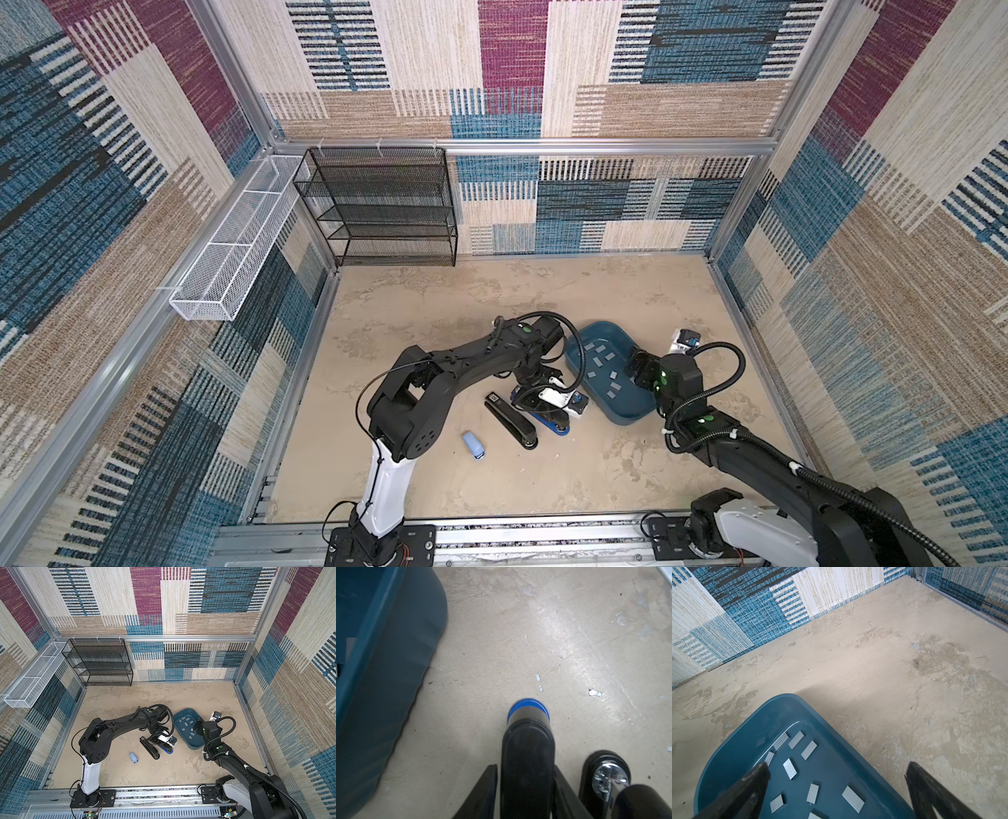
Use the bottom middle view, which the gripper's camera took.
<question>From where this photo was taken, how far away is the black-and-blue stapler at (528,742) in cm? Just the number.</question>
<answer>7.1</answer>
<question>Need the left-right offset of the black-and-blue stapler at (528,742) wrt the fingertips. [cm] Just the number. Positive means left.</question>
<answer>-0.4</answer>
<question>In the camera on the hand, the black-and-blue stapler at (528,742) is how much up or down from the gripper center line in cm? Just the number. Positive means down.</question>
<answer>-3.5</answer>
